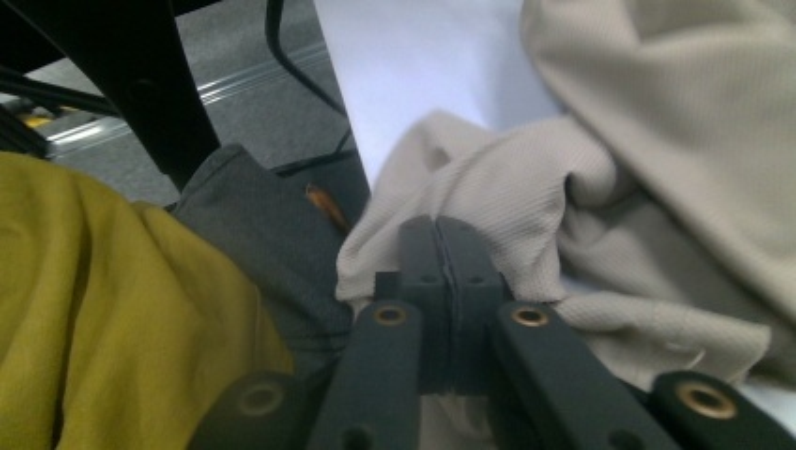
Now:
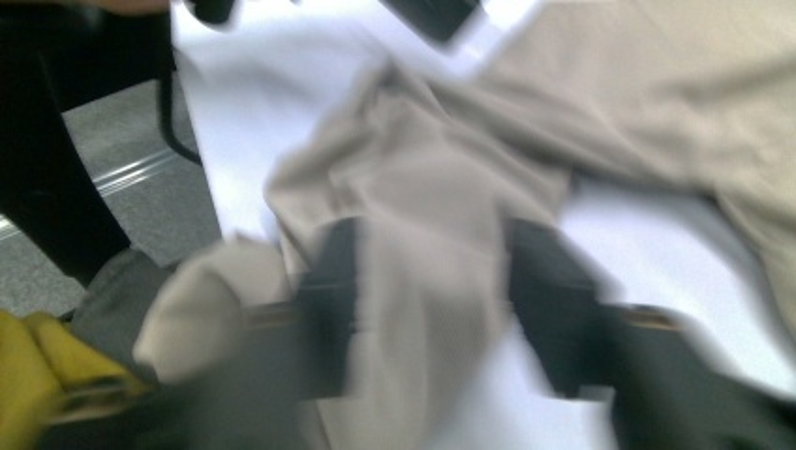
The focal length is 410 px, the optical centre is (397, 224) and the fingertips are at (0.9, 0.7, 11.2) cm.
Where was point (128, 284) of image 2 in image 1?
[230, 177]
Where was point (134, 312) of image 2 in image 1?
[234, 205]
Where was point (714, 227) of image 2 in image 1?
out of view
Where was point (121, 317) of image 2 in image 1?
[222, 209]
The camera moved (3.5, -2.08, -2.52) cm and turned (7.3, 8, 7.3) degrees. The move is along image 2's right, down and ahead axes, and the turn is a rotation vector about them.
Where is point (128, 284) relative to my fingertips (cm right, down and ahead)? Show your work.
In image 1: (230, 177)
Lens distortion: small, but the point shifts too little to triangulate reliably
Estimated depth ≈ 25.7 cm
Right of the camera = (x − centre x) × depth / focal length = (128 − 397) × 25.7 / 410 = -16.9 cm
Down from the camera = (y − centre y) × depth / focal length = (284 − 224) × 25.7 / 410 = 3.8 cm
From the fingertips = (right, down, depth) − fingertips = (-16.9, 3.8, 25.7) − (0.9, 0.7, 11.2) = (-17.8, 3.1, 14.5) cm
Between the fingers? no
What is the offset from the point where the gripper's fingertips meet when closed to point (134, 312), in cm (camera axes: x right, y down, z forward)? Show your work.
In image 1: (234, 205)
Lens distortion: small, but the point shifts too little to triangulate reliably
Estimated depth ≈ 24.6 cm
Right of the camera ≈ -16.0 cm
Down from the camera ≈ 5.3 cm
From the fingertips = (right, down, depth) − fingertips = (-16.0, 5.3, 24.6) − (0.9, 0.7, 11.2) = (-16.9, 4.6, 13.4) cm
Between the fingers? no
